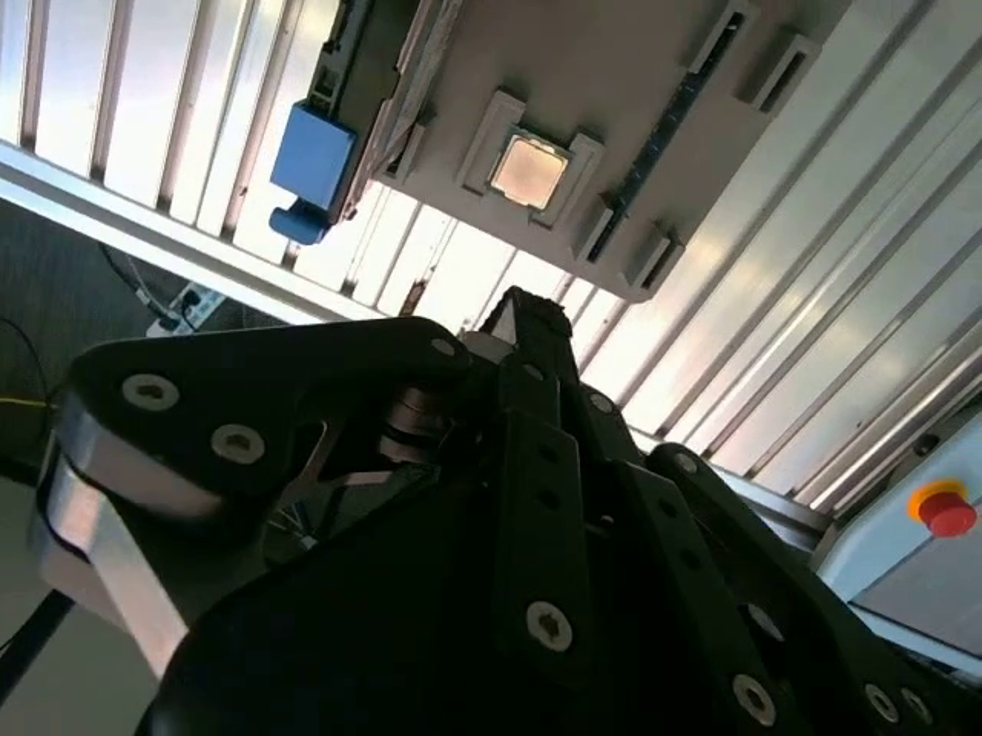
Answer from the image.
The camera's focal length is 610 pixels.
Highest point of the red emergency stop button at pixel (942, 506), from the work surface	6.1cm
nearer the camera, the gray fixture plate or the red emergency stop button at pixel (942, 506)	The gray fixture plate
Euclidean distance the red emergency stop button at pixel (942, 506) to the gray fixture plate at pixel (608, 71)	34.5cm
